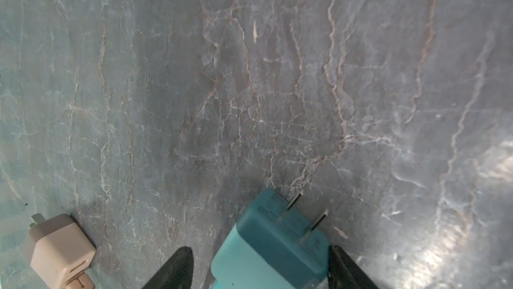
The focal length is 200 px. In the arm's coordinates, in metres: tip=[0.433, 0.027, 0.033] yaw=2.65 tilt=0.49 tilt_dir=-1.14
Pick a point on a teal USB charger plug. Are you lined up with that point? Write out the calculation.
Teal USB charger plug: at (270, 261)
Where the gripper would land: (258, 260)
Gap right in the image ≈ 0.009 m
Gap up in the image ≈ 0.007 m
Image right, in the arm's axes = (cos(yaw), sin(yaw)) = (cos(2.65), sin(2.65)) = (-0.882, 0.472)
Image up, in the arm's axes = (-sin(yaw), cos(yaw)) = (-0.472, -0.882)
Move = gap right * image right + gap up * image up = 0.009 * (-0.882, 0.472) + 0.007 * (-0.472, -0.882) = (-0.011, -0.002) m
Goal = tip + move = (0.433, 0.027) + (-0.011, -0.002) = (0.422, 0.025) m
Length of the move = sqrt((-0.011)^2 + (-0.002)^2) = 0.011 m
Lined up (within 0.02 m)? 0.011 < 0.02, so yes
